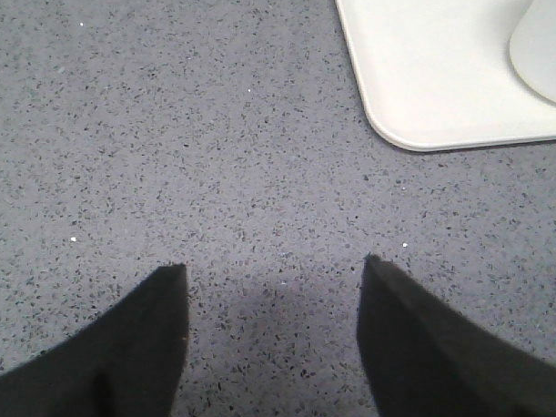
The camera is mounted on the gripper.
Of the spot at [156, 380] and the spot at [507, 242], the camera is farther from the spot at [507, 242].
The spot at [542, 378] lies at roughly 7 centimeters from the camera.
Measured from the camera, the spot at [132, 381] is 8 centimeters away.
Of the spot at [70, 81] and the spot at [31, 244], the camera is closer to the spot at [31, 244].
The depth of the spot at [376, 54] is 32 centimeters.
